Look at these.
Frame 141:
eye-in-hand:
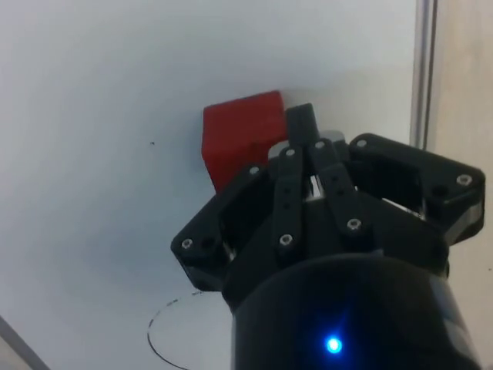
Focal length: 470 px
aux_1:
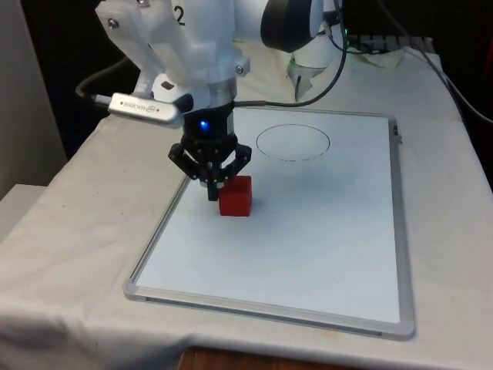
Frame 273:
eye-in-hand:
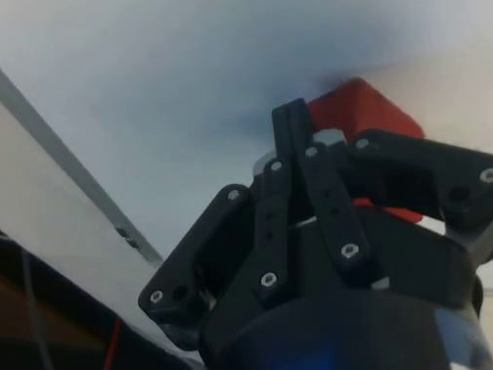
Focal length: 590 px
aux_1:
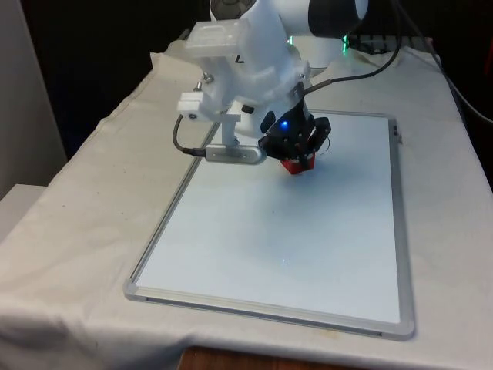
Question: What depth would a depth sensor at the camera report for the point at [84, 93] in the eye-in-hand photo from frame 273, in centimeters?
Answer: 31.3 cm.

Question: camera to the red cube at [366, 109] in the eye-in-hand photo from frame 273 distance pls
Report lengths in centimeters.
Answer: 25.9 cm.

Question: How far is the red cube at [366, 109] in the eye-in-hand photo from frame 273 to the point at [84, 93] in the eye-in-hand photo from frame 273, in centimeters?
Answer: 14.7 cm.

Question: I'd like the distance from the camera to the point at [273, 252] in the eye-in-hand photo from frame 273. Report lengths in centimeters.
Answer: 14.6 cm.

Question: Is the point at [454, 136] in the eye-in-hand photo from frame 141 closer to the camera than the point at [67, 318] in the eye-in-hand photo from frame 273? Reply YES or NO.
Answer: YES.

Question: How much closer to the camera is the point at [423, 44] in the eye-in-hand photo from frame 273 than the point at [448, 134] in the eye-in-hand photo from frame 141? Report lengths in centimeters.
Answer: 6.9 cm.

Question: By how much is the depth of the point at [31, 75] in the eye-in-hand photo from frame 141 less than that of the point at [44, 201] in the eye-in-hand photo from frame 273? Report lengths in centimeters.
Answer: 19.3 cm.

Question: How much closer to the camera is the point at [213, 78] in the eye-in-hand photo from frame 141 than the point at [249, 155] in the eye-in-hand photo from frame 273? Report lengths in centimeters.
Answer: 6.1 cm.

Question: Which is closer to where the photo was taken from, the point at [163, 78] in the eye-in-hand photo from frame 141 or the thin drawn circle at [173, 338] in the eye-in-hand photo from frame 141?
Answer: The point at [163, 78] in the eye-in-hand photo from frame 141.

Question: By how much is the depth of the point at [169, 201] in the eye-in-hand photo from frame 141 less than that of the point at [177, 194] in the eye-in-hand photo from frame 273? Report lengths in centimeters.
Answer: 5.8 cm.

